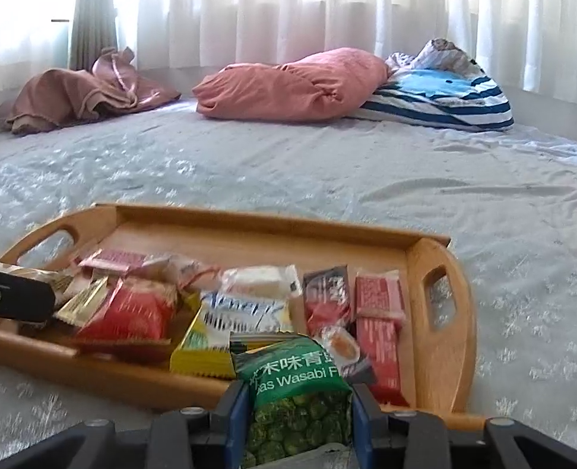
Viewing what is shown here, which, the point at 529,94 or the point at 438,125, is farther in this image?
the point at 529,94

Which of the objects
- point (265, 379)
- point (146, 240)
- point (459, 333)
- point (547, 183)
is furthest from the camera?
point (547, 183)

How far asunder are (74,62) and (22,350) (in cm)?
175.7

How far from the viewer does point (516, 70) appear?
144.6 cm

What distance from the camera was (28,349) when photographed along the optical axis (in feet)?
0.751

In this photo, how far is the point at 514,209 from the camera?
0.579m

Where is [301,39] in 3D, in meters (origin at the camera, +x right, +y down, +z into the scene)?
(0.048, -0.772, 1.631)

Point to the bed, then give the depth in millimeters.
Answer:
[572, 263], 413 millimeters

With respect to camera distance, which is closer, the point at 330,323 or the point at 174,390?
the point at 174,390

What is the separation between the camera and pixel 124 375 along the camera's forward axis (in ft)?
0.705

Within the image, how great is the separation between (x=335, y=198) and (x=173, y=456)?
1.635 feet

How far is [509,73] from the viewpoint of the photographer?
57.36 inches

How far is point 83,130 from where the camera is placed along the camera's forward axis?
1142 millimetres

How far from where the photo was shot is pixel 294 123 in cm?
115.6

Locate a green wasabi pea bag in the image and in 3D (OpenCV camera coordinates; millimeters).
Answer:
[296,399], at (2, 50, 127)

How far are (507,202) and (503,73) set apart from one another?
1.135m

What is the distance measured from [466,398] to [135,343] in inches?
7.05

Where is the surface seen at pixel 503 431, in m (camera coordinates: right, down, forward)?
(0.044, 0.040, 0.077)

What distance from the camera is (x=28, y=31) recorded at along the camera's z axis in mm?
1390
